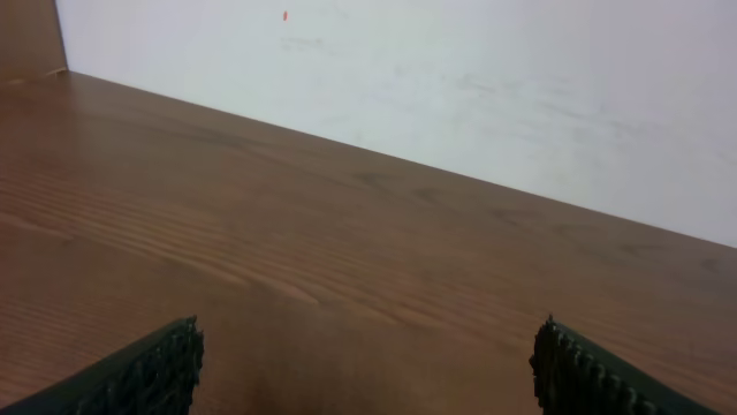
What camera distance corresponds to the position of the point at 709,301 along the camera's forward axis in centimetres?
47.0

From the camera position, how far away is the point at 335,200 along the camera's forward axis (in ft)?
1.53

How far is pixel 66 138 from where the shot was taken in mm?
443

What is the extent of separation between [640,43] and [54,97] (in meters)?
0.82

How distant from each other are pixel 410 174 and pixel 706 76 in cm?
42.9

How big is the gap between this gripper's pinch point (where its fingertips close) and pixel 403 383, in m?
0.20

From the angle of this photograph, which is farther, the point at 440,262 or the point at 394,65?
the point at 394,65

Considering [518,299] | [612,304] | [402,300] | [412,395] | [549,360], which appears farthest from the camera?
[612,304]

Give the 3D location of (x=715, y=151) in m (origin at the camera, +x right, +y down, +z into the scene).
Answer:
(0.523, -0.085, 0.563)

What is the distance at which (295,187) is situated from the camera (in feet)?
1.54

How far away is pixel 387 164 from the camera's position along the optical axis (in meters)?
0.59

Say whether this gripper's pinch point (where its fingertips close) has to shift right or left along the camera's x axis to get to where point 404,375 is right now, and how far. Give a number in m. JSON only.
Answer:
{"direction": "right", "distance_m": 0.026}

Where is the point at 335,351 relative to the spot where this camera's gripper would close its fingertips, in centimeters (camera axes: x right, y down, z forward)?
(-2.6, 7.5, 18.9)

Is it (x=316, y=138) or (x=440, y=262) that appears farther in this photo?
(x=316, y=138)

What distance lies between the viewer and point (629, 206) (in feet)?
2.04

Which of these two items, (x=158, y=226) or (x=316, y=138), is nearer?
(x=158, y=226)

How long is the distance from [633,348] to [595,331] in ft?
0.12

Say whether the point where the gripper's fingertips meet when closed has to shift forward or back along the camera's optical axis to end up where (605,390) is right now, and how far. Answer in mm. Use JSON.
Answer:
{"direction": "back", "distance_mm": 28}

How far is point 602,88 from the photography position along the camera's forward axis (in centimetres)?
53.4

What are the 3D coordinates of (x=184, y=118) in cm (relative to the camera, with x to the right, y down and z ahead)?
(-28.3, -13.6, 56.4)

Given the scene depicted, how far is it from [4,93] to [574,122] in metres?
0.80

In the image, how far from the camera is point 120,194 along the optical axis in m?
0.38

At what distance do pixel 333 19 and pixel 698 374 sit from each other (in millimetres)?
590

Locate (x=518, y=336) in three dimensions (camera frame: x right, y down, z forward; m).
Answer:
(0.135, 0.117, 0.341)

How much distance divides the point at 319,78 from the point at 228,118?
16.2 cm

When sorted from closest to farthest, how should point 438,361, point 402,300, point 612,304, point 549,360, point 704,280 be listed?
1. point 549,360
2. point 438,361
3. point 402,300
4. point 612,304
5. point 704,280

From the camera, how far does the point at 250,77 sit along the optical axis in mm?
584
